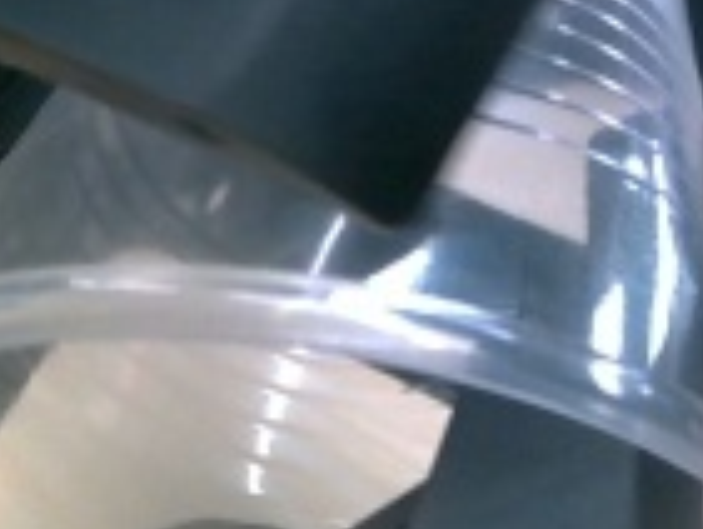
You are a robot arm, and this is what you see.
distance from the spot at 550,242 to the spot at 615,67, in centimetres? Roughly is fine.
It comes to 2 centimetres.

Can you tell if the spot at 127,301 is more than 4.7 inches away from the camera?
no

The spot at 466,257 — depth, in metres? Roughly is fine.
About 0.07 metres from the camera.

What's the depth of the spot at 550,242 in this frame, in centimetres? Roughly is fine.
It's roughly 7 centimetres from the lens.

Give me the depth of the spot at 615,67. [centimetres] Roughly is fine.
Somewhere near 9 centimetres.

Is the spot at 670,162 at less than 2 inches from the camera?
no

